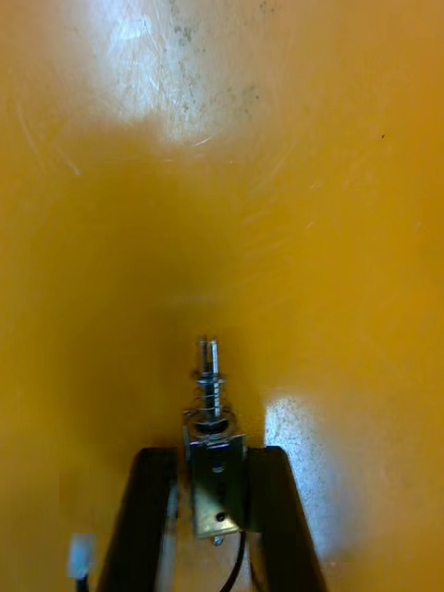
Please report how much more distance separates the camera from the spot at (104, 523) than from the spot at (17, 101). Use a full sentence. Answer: Along the viewing axis, the spot at (104, 523) lies beyond the spot at (17, 101) by 1 inch.
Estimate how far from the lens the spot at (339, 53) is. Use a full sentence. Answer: Measured from the camera, the spot at (339, 53) is 3 inches away.
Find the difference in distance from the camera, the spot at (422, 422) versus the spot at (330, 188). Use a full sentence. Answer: Depth-wise, the spot at (422, 422) exceeds the spot at (330, 188) by 1 inch.
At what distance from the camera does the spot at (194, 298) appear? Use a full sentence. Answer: From the viewpoint of this photo, the spot at (194, 298) is 4 inches away.
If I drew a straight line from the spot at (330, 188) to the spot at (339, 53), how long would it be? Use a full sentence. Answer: The direct distance between the spot at (330, 188) and the spot at (339, 53) works out to 1 inch.
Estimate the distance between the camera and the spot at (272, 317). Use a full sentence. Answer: The camera is separated from the spot at (272, 317) by 4 inches.
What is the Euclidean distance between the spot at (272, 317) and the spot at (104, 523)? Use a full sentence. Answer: The segment joining the spot at (272, 317) and the spot at (104, 523) has a length of 3 inches.
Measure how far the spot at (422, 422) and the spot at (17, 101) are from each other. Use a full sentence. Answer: The actual distance between the spot at (422, 422) and the spot at (17, 101) is close to 5 inches.
